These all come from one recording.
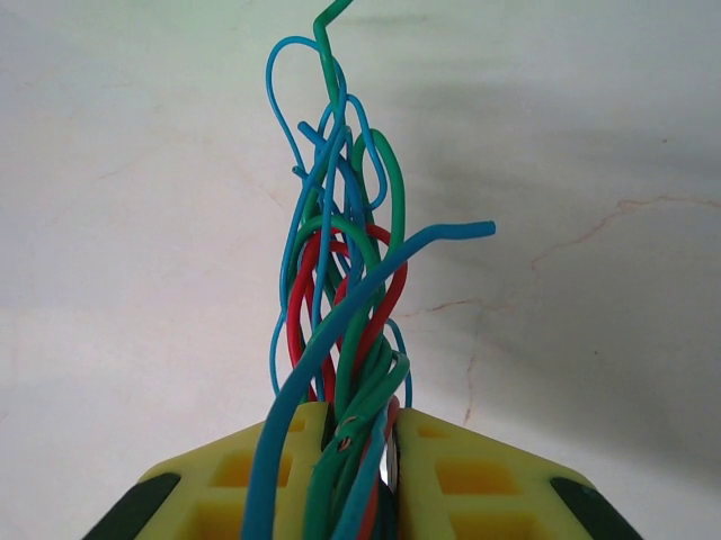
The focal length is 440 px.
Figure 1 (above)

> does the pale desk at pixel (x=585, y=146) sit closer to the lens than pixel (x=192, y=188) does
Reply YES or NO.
YES
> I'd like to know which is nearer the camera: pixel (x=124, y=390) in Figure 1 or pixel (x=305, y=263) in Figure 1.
pixel (x=305, y=263) in Figure 1
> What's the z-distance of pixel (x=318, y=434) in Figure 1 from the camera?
0.076 m
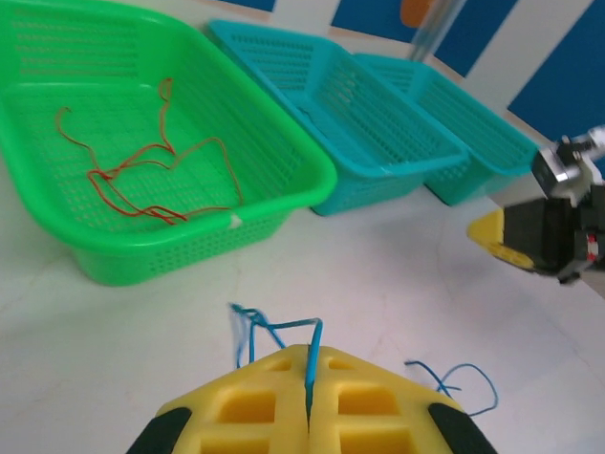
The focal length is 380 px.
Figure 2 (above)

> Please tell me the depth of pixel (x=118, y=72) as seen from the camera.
0.489 m
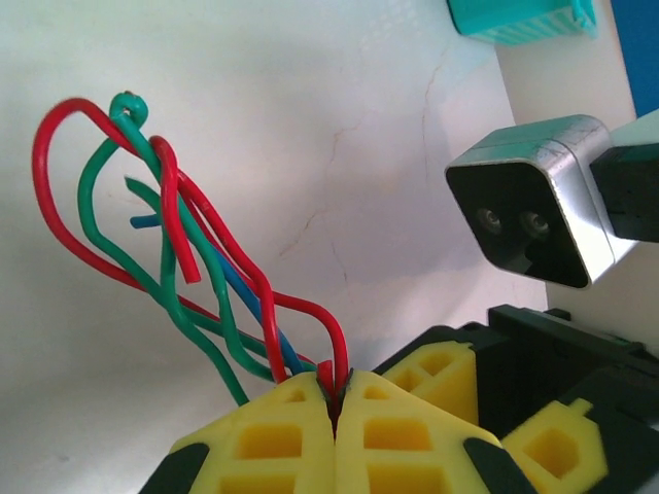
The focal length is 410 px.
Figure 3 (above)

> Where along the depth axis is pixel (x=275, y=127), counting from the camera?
0.184 m
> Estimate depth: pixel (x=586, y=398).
0.098 m
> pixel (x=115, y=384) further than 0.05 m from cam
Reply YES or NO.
YES
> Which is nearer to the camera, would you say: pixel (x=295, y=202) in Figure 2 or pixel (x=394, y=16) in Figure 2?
pixel (x=295, y=202) in Figure 2
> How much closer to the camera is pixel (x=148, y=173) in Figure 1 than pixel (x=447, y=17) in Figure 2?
0.570 m
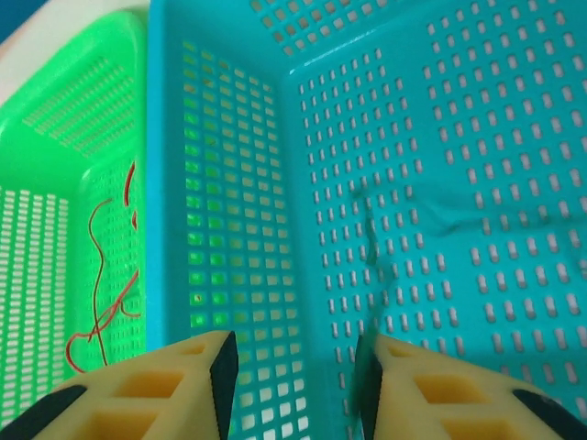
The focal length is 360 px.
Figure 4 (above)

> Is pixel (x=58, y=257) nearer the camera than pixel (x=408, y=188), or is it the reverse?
pixel (x=408, y=188)
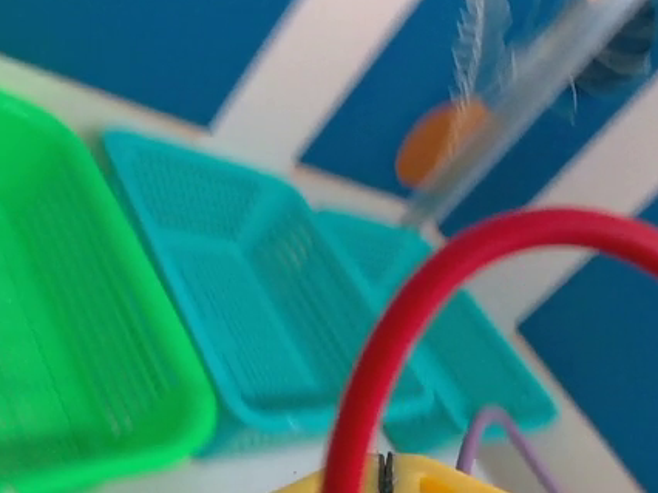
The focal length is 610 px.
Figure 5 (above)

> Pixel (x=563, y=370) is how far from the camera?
0.780 m
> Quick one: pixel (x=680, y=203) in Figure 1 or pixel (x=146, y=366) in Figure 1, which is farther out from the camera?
pixel (x=146, y=366) in Figure 1
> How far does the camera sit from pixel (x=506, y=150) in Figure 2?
0.726 m
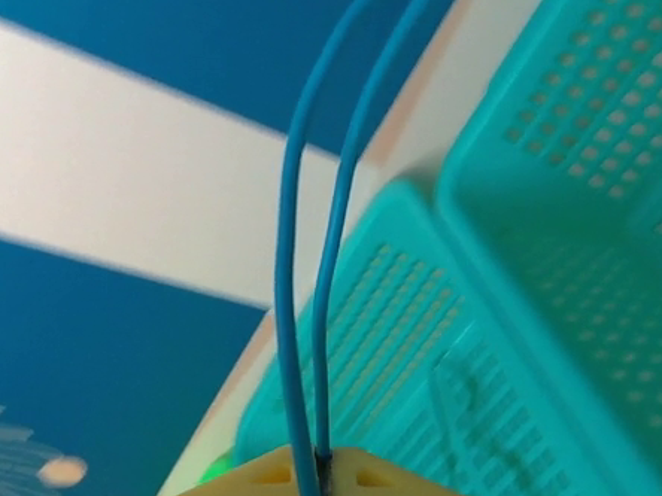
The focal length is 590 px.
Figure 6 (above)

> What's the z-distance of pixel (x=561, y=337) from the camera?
0.221 m
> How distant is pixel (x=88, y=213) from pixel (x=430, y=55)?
0.218 m
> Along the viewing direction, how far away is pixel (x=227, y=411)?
0.477 m
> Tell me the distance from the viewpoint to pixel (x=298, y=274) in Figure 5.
0.725 m
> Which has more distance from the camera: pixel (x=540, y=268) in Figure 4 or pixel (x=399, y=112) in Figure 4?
pixel (x=399, y=112) in Figure 4
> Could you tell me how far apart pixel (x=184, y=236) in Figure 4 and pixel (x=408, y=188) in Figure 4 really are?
0.135 m
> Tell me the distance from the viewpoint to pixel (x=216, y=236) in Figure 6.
0.374 m
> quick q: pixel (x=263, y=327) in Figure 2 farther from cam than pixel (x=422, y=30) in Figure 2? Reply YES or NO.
NO
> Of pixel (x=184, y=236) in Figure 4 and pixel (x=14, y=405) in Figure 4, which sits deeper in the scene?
pixel (x=14, y=405) in Figure 4
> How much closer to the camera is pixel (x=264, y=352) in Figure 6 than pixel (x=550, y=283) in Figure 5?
0.370 m
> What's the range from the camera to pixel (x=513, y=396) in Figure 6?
0.354 m
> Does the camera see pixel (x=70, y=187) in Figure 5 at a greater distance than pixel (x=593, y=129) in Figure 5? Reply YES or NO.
NO
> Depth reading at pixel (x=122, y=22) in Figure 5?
0.551 m
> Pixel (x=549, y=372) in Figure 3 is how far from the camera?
0.129 m
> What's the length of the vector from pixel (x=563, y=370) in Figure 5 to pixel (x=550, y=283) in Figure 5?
0.118 m
